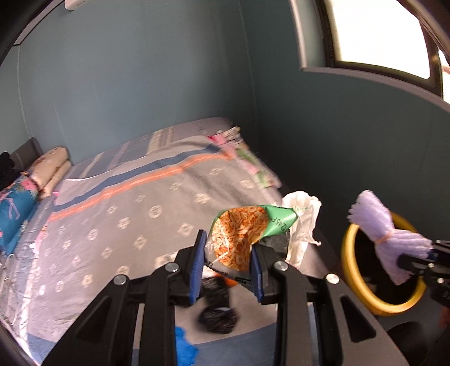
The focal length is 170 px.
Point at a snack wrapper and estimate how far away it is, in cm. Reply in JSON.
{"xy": [236, 229], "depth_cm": 10.9}
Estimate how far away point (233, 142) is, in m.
0.88
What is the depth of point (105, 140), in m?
1.39
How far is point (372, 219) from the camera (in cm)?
14.0
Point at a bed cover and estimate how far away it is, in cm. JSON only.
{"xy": [253, 330], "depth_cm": 24.1}
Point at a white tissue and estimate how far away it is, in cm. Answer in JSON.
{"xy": [306, 206], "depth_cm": 13.0}
